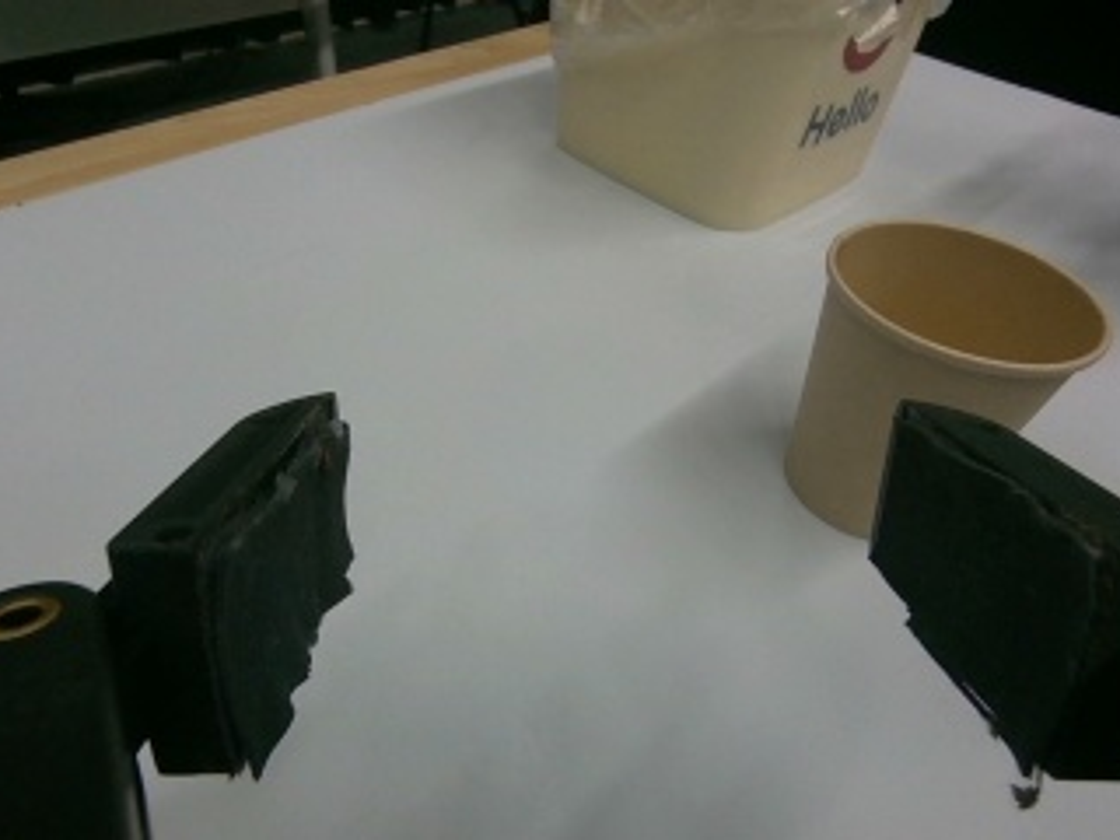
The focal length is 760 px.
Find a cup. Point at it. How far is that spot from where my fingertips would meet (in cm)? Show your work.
Where the fingertips would meet: pixel (607, 470), depth ~ 11.4 cm
Cup: pixel (939, 376), depth ~ 19.1 cm
Ahead = object depth - fingertip depth = 19.1 - 11.4 = 7.7 cm
Right of the fingertips ~ 9.0 cm
Down from the fingertips ~ -1.9 cm
Total distance = sqrt(ahead**2 + right**2 + down**2) = sqrt(7.7**2 + 9.0**2 + (-1.9)**2) = 12.0 cm
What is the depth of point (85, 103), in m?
1.764
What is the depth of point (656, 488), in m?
0.256
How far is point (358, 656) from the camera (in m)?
0.206
